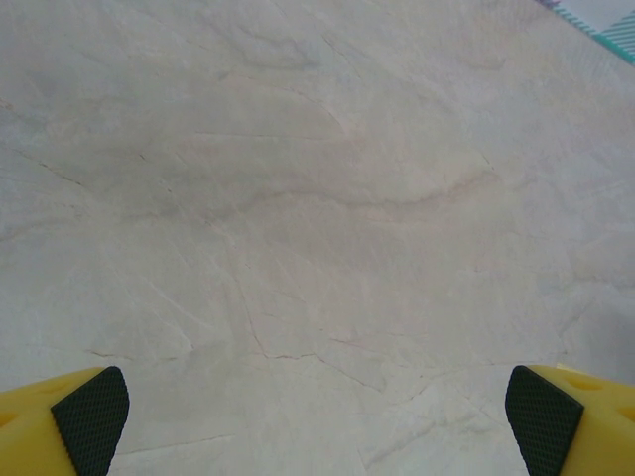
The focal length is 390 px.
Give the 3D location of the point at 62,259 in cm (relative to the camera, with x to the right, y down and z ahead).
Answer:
(-14.4, 1.2, 22.3)

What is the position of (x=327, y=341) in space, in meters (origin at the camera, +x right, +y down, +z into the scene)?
(0.011, 0.073, 0.276)

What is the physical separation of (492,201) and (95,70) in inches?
13.63

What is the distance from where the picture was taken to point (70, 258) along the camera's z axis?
0.737ft

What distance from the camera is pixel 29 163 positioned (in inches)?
8.91

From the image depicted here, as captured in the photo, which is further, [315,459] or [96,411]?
[315,459]

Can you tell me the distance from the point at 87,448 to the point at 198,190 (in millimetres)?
202

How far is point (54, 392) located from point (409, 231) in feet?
0.935

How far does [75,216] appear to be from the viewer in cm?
23.0

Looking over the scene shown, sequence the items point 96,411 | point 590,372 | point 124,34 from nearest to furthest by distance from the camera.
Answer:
1. point 96,411
2. point 124,34
3. point 590,372

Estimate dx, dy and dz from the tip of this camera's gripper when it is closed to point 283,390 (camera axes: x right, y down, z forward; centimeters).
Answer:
(-2.0, 6.5, 16.4)

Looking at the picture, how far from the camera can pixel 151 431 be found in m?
0.222

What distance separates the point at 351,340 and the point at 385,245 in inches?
3.18

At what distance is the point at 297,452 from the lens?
0.251m

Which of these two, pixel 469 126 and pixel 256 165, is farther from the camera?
pixel 469 126

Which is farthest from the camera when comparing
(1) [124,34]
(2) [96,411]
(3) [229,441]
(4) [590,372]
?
(4) [590,372]

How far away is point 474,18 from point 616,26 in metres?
0.260

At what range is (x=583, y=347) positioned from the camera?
38.2cm

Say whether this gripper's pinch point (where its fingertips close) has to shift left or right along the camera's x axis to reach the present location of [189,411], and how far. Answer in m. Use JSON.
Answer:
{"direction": "left", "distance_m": 0.074}

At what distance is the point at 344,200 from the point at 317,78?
0.106 m

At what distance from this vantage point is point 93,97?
9.79 inches

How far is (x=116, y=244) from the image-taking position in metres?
0.236

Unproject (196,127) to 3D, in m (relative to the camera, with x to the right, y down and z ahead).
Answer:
(-0.081, -0.078, 0.272)

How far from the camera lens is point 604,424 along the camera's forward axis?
63 mm

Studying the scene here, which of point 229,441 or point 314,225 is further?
point 314,225

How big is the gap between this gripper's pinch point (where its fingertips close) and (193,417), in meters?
0.172

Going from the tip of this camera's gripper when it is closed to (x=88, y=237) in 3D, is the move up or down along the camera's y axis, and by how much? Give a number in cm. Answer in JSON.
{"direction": "up", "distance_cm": 3.6}
